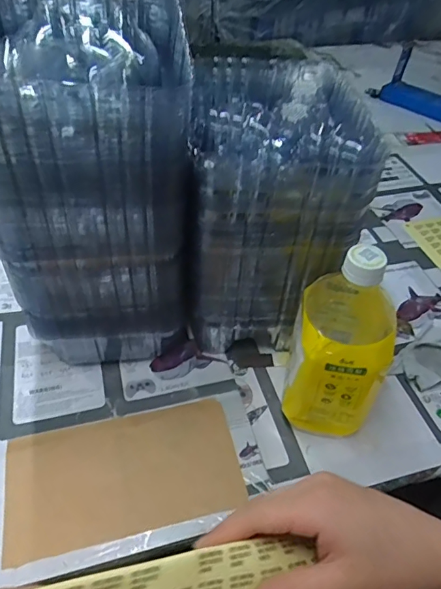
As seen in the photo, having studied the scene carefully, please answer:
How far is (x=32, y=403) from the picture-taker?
46.5 cm

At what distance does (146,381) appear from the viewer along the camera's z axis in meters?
0.494

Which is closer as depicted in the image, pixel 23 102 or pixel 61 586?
pixel 61 586

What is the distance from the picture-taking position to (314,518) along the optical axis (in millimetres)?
266

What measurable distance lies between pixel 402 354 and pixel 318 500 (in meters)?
0.306

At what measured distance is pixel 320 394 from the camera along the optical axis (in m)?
0.403

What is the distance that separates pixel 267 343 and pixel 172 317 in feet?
0.424

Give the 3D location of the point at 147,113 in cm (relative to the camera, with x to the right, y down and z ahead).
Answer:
(-4.7, -11.6, 29.3)

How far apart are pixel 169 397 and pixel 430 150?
27.44 inches

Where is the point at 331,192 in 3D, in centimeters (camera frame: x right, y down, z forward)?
(8.9, -8.2, 36.7)

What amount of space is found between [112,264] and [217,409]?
188mm

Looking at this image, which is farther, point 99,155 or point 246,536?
point 99,155

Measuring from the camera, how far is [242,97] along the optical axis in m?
0.502

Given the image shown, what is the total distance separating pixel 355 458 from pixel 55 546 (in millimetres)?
281

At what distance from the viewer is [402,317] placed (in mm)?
579

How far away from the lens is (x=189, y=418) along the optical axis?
46.2 cm

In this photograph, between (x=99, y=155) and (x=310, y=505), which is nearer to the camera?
(x=310, y=505)

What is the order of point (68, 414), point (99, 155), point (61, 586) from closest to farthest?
1. point (61, 586)
2. point (99, 155)
3. point (68, 414)

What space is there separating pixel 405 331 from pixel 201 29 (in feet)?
4.181

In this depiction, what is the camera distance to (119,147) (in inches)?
12.20

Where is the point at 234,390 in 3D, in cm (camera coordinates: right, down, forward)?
(1.5, 10.3, 49.0)

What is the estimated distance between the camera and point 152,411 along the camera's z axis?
466 millimetres

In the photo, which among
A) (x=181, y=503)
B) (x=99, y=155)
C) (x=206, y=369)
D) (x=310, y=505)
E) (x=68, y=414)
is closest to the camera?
(x=310, y=505)
